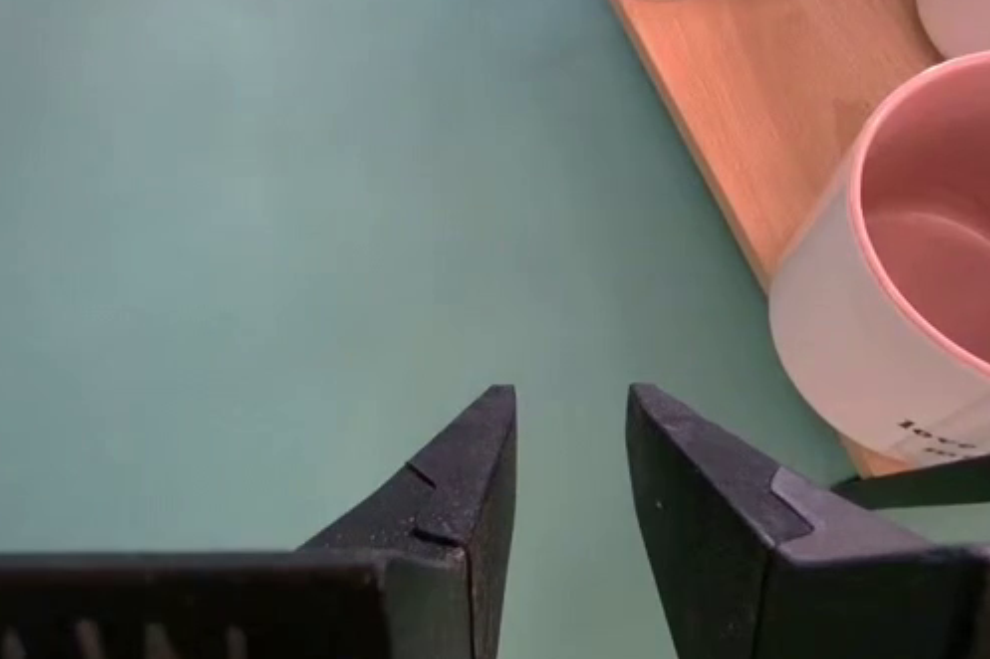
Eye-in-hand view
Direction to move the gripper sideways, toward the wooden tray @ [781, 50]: right.
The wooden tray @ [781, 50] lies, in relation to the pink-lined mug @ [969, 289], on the left side of it in the image.
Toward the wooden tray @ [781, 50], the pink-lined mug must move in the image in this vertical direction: up.
